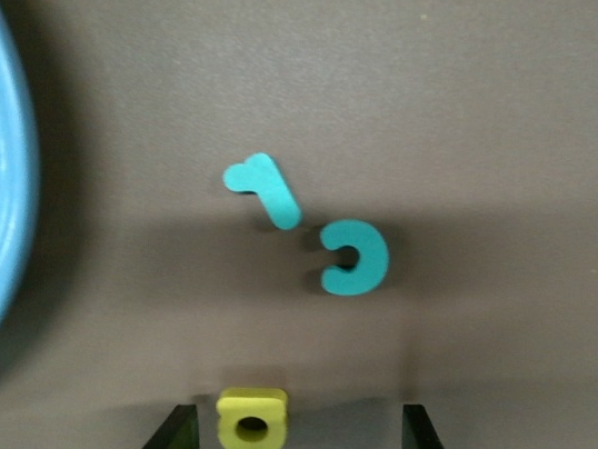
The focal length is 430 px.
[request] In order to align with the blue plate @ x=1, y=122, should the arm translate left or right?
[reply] Left.
